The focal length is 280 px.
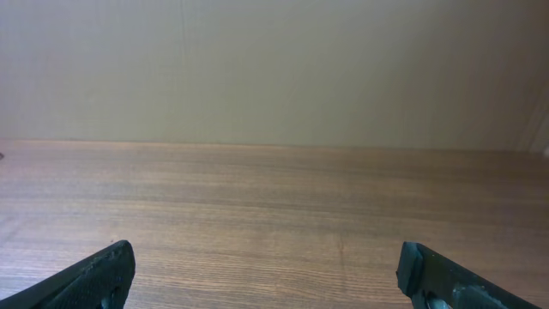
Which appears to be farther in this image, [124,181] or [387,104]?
[387,104]

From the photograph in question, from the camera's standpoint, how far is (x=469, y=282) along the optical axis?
0.066 meters

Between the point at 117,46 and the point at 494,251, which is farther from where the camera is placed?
the point at 117,46

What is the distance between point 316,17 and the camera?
51.7 cm

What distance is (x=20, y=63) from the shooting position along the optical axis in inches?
23.65

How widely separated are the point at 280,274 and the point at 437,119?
479mm

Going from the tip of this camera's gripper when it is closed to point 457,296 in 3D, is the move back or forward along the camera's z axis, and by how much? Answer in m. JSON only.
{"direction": "back", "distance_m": 0.026}

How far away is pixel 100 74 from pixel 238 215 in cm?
45.5

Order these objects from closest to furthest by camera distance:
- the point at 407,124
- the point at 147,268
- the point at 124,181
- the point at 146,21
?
the point at 147,268 < the point at 124,181 < the point at 146,21 < the point at 407,124

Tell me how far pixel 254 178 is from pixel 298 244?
0.570ft

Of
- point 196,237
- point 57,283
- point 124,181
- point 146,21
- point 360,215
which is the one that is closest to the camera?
point 57,283

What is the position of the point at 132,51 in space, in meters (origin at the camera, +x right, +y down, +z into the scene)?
(-0.288, -0.210, 0.571)

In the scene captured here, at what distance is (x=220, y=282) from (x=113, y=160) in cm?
40.0

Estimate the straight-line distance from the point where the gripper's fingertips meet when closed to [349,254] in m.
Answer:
0.275

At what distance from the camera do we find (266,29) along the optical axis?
0.533 meters

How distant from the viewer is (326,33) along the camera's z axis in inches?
20.75

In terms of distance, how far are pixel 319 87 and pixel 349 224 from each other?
0.988 feet

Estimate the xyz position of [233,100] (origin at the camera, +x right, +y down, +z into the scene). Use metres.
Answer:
(-0.082, -0.114, 0.600)

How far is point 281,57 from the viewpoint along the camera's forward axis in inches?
21.79

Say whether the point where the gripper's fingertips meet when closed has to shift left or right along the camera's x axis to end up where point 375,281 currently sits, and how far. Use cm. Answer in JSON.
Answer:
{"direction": "right", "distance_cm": 11.3}

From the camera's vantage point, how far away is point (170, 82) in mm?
594

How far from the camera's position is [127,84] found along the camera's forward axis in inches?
23.75

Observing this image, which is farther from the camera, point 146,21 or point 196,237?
point 146,21

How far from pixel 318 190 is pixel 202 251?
0.687ft

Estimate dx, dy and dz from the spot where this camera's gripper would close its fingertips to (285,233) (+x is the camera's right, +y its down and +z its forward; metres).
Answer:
(0.018, 0.072, 0.276)

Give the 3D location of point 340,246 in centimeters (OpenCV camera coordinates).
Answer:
(8.7, 11.7, 34.9)

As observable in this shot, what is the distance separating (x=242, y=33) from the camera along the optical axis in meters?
0.539
